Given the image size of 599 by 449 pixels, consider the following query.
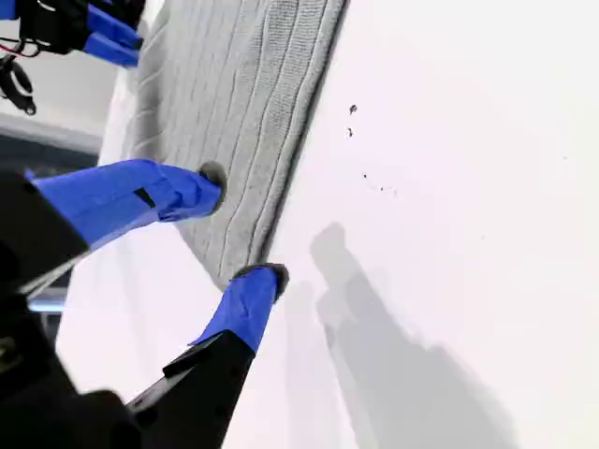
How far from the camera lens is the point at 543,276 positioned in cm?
9.3

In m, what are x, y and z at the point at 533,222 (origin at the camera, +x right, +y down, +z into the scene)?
(0.052, 0.000, 0.096)

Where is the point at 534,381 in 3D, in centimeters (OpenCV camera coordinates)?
(5.1, 3.4, 9.3)

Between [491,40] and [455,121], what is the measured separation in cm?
2.1

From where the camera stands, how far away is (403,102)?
0.414 ft

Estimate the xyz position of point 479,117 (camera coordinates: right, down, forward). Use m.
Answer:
(0.045, -0.027, 0.107)

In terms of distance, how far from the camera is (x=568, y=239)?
0.09 meters

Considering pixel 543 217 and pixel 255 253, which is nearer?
pixel 543 217

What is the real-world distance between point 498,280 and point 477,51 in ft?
0.19

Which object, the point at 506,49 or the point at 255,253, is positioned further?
the point at 255,253

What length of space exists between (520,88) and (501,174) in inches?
0.81

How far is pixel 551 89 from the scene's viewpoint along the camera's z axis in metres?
0.10

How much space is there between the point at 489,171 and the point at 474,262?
0.02 metres

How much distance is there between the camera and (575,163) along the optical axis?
0.09 meters

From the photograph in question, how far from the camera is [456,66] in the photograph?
0.372 ft

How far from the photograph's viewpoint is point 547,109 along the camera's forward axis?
3.75 inches

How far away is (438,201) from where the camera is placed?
115 millimetres

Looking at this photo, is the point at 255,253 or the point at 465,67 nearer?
the point at 465,67

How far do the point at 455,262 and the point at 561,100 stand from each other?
4.4 cm

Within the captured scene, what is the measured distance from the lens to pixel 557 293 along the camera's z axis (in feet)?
0.30

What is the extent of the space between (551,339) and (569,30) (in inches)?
2.66
